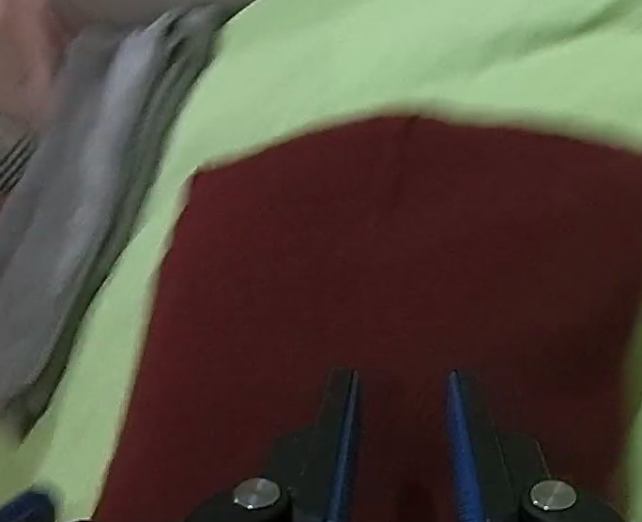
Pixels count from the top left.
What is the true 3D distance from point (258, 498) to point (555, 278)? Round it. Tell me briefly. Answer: Estimated: 5 in.
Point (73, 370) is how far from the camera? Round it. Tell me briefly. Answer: Looks like 19 in.
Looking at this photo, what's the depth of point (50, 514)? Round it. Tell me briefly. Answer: Estimated at 8 in.
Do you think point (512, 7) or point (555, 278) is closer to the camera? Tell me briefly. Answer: Point (555, 278) is in front.
